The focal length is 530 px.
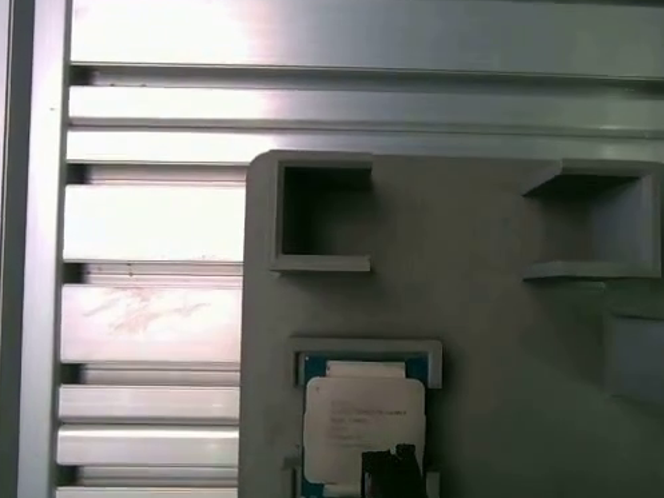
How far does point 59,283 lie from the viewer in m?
0.216

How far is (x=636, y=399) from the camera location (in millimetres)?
183

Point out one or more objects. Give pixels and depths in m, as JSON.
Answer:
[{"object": "cpu", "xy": [362, 427], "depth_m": 0.187}, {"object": "tray", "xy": [509, 342], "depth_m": 0.202}, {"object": "table slats", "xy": [337, 34], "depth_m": 0.219}]

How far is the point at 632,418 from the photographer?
0.654 ft

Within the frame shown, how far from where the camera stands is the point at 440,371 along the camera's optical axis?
7.50 inches

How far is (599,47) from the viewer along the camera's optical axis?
0.710 ft

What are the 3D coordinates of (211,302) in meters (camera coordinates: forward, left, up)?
(0.214, 0.048, -0.021)

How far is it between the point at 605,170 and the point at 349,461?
0.434 ft

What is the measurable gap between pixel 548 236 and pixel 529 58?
0.075m

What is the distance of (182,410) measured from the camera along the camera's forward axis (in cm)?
21.2

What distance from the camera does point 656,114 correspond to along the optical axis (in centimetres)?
21.5

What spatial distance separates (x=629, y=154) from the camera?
21.4 centimetres

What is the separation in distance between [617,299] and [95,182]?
21.5cm

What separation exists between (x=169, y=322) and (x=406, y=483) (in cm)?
11.8

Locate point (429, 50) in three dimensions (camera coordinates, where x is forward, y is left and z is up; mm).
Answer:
(218, -40, 82)
